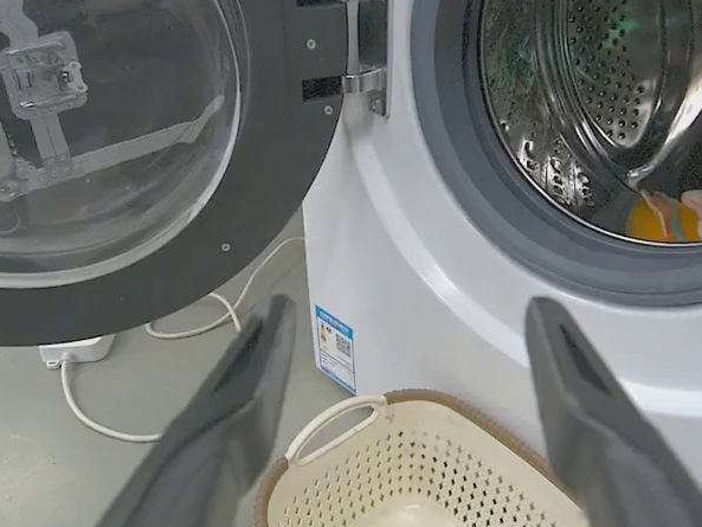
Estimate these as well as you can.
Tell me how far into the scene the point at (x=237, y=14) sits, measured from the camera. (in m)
0.431 m
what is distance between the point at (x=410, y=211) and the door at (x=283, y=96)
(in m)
0.163 m
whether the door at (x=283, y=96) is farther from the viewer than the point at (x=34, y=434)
no
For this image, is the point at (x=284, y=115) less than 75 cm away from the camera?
yes
